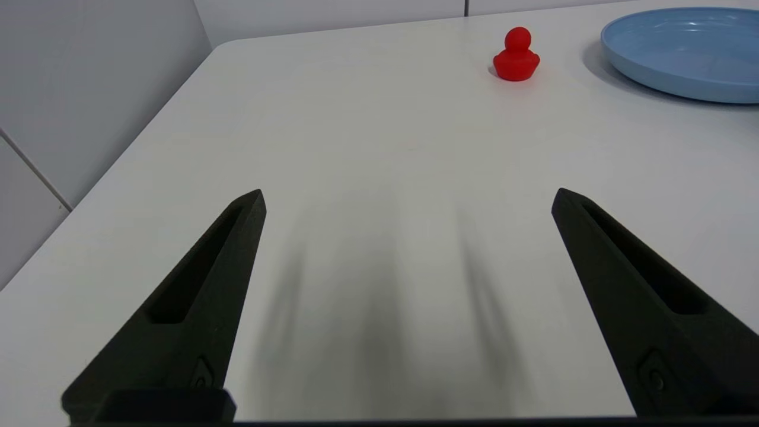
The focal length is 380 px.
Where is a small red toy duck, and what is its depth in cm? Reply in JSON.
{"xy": [514, 63], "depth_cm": 37.8}
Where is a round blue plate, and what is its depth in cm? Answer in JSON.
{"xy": [683, 49], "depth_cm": 40.2}
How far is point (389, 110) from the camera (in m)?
0.372
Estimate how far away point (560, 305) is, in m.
0.199
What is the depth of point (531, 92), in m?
0.370
